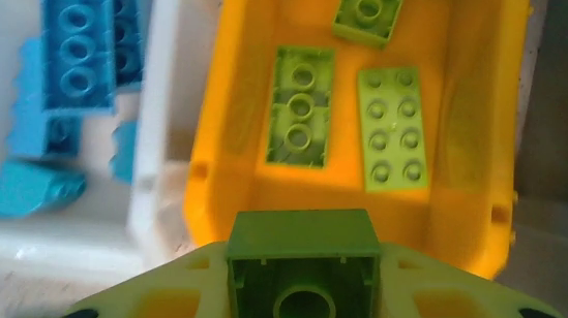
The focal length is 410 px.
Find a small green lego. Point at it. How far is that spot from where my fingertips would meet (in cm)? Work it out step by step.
Where the fingertips would meet: at (305, 265), depth ≈ 9.3 cm
Small green lego: at (388, 91), depth ≈ 21.0 cm
Forward = object depth − fingertip depth = 21.0 − 9.3 = 11.7 cm
Right of the fingertips ≈ 4.5 cm
Down from the fingertips ≈ -4.7 cm
Straight-line distance = √(forward² + right² + down²) = √(11.7² + 4.5² + (-4.7)²) = 13.4 cm
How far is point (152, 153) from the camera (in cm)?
15.7
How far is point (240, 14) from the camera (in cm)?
16.1
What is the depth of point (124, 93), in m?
0.230
